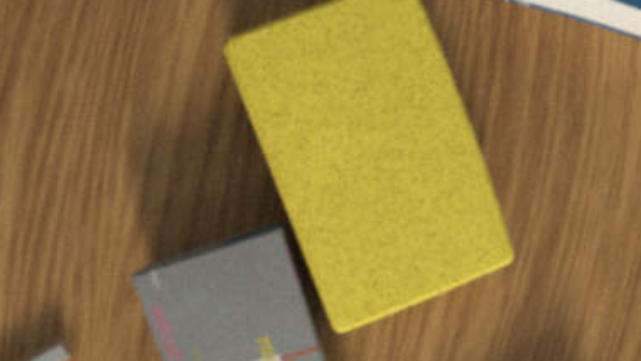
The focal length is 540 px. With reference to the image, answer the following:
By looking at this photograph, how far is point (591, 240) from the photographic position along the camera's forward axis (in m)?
0.210

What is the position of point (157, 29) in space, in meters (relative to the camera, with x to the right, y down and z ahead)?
(-0.062, -0.060, 0.197)

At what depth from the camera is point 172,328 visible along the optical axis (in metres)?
0.175

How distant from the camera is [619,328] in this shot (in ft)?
0.696

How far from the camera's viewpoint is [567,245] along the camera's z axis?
209mm

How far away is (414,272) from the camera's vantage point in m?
0.179

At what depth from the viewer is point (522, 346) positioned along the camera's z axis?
20.9cm

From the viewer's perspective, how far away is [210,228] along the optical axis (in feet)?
0.654

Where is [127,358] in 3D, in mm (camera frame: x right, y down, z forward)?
(-78, 71, 198)

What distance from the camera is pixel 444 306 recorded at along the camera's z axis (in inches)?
8.11
